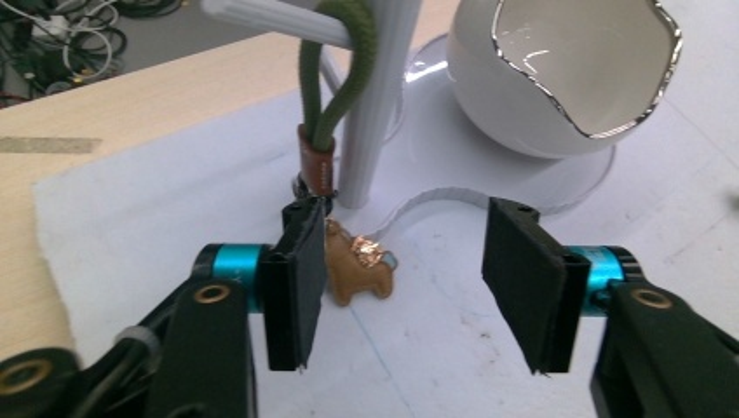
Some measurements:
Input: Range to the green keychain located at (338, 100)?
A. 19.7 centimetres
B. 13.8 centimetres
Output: B
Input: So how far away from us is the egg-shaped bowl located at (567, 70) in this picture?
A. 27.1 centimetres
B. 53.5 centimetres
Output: A
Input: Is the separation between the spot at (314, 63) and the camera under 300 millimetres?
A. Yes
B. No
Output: A
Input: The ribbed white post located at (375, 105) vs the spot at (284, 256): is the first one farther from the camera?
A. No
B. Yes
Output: B
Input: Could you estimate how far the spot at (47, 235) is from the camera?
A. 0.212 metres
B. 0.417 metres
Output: A
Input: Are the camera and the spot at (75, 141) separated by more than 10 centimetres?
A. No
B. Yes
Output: B
